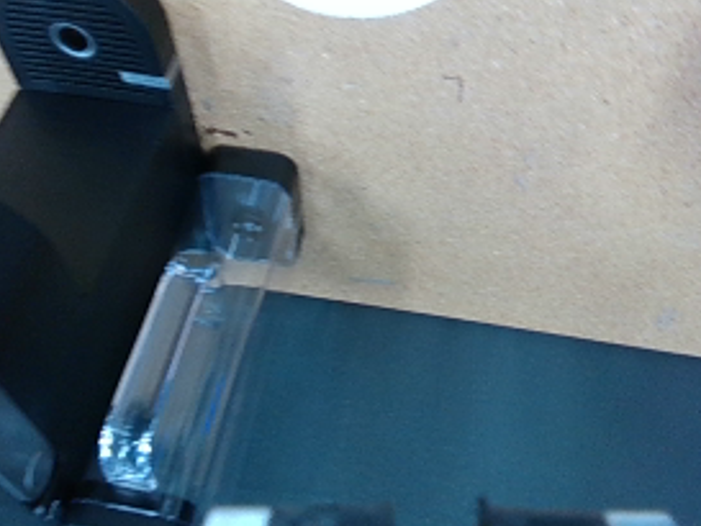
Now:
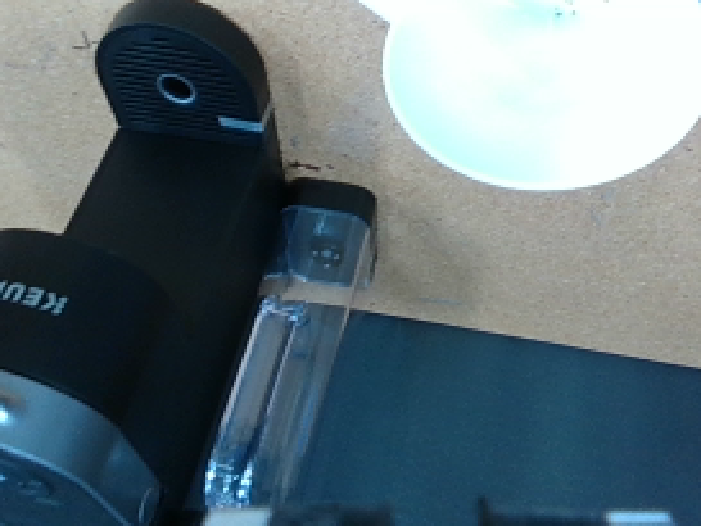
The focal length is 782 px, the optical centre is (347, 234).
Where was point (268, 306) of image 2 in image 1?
[173, 268]
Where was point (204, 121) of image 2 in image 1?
[105, 78]
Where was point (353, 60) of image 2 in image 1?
[259, 8]
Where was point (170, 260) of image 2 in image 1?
[64, 220]
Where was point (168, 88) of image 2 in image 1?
[64, 40]
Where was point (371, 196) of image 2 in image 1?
[291, 163]
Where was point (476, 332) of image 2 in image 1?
[411, 314]
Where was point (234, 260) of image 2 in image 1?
[137, 222]
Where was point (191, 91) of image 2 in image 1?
[89, 42]
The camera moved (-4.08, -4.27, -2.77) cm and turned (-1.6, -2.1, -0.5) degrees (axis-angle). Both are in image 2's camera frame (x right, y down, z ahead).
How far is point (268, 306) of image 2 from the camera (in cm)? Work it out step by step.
In image 1: (173, 268)
Lens distortion: small
Corrected for the turn = (173, 268) rotated by (1.6, 2.1, 0.5) degrees = (203, 245)
Disparity in x = 203 - 268 = -65 px
Pixels from centre = 203 - 347 = -144 px
Depth = (focal length · move right - pixels from centre · move ahead) / disparity = (782 · (-4.08) - (-144) · (-2.77)) / (-65) = (-3190.56 - 398.88) / (-65) = -3589.44 / (-65) = 55.2 cm
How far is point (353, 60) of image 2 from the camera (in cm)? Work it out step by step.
In image 1: (259, 8)
Lens distortion: small
Corrected for the turn = (259, 8) rotated by (1.6, 2.1, 0.5) degrees = (289, -16)
Disparity in y = -16 - 60 = -76 px
Pixels from centre = -16 - 234 = -250 px
Depth = (focal length · move down - pixels from centre · move ahead) / disparity = (782 · (-4.27) - (-250) · (-2.77)) / (-76) = (-3339.14 - 692.5) / (-76) = -4031.64 / (-76) = 53.0 cm
